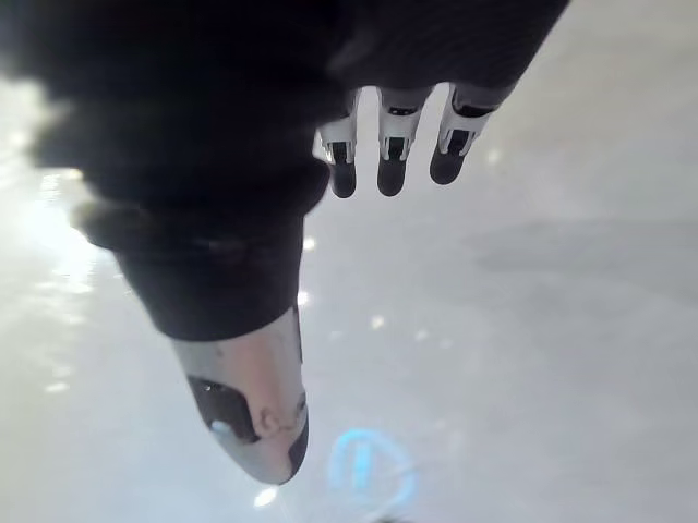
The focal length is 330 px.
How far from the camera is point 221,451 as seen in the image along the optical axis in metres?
0.215

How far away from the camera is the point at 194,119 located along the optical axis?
0.131 feet

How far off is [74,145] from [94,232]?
1.3 centimetres

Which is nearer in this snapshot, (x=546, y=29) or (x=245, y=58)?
(x=245, y=58)

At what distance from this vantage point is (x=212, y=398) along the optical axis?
0.237 ft

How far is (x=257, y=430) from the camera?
7.9 centimetres

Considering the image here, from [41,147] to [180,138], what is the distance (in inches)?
0.78

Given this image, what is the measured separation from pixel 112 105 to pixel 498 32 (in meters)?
0.059

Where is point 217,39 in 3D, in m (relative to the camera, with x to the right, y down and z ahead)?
(-0.013, -0.025, 0.036)

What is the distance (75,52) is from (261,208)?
2.7 centimetres

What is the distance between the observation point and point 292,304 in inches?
3.08

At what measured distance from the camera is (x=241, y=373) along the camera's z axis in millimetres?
68

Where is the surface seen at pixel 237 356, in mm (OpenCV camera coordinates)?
(-20, 17, 66)

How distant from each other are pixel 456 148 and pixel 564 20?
21.0cm

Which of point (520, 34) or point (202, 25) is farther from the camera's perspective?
point (520, 34)

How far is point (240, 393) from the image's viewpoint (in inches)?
2.76

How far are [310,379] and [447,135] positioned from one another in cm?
15.9

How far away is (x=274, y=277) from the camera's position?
0.062m

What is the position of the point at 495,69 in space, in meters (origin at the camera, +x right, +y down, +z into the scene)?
(0.032, -0.041, 0.067)

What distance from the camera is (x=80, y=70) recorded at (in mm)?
36
